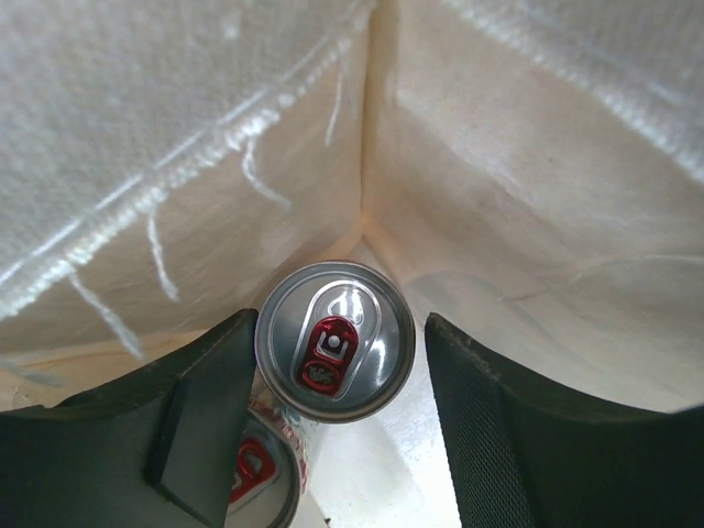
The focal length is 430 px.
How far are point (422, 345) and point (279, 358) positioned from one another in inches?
5.78

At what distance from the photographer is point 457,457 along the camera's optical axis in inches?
4.22

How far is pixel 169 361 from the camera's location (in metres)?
0.10

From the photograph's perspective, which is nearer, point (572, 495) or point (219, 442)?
point (572, 495)

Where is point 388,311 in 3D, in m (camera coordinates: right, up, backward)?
(0.014, -0.014, -0.136)

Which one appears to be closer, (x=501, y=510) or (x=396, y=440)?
(x=501, y=510)

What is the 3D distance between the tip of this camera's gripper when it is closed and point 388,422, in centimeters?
14.1

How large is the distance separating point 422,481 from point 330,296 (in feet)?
0.59

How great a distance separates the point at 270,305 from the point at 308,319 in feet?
0.04

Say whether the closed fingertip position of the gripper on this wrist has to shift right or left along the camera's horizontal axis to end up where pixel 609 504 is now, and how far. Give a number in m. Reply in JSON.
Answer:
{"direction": "right", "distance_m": 0.033}

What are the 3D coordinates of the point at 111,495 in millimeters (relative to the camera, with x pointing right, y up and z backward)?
(-34, -33, -62)

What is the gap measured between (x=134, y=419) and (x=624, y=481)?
0.07m

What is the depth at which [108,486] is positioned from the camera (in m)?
0.06

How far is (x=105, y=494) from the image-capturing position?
6.0cm

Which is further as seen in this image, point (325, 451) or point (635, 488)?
point (325, 451)

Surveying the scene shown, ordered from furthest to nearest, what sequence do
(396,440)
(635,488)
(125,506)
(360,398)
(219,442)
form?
1. (396,440)
2. (360,398)
3. (219,442)
4. (125,506)
5. (635,488)

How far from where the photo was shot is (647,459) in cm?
4.4

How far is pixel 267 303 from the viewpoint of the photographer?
5.29 inches

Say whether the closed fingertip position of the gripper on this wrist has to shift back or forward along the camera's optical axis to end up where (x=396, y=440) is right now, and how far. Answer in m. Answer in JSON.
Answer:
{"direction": "forward", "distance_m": 0.114}

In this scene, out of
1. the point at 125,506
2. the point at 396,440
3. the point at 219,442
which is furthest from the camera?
the point at 396,440

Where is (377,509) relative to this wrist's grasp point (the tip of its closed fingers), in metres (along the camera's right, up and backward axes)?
(0.022, -0.130, -0.112)

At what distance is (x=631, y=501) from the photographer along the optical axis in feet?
0.15

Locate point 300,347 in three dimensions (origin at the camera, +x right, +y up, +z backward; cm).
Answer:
(-1.3, -2.5, -13.7)

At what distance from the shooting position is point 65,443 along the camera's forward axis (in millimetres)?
49

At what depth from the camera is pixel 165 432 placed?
75 mm
